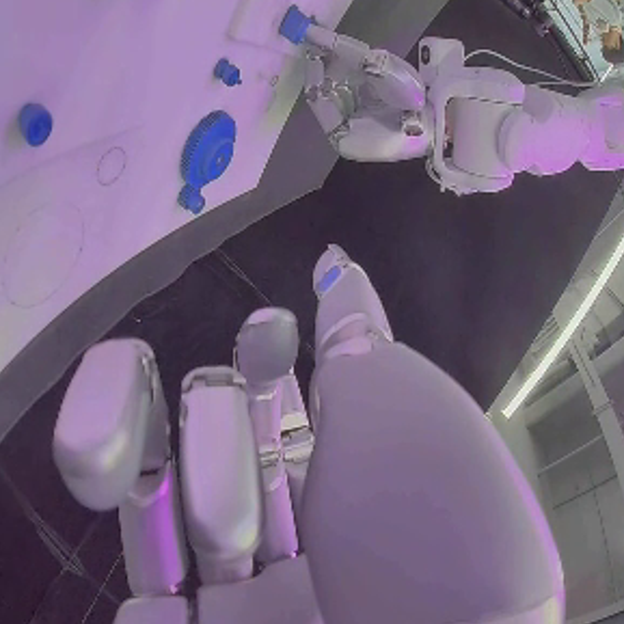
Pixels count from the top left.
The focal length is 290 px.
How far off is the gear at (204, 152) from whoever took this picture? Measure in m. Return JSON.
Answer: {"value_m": 0.231}
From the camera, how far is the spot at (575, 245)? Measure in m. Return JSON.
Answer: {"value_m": 1.012}
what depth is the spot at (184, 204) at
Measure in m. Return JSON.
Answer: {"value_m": 0.261}
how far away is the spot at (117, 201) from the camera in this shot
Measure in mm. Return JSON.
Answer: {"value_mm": 188}
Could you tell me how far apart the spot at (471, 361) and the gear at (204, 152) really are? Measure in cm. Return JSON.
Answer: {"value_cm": 124.5}
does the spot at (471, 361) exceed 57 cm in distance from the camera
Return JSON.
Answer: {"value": true}
